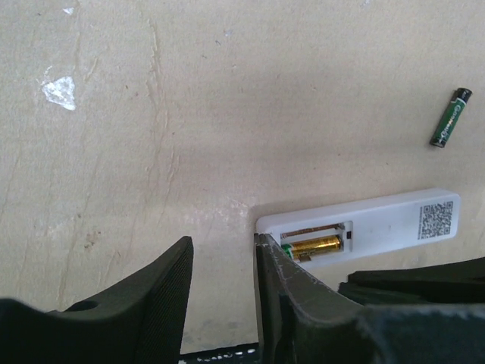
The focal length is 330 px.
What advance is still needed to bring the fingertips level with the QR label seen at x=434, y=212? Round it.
Approximately 2 inches.
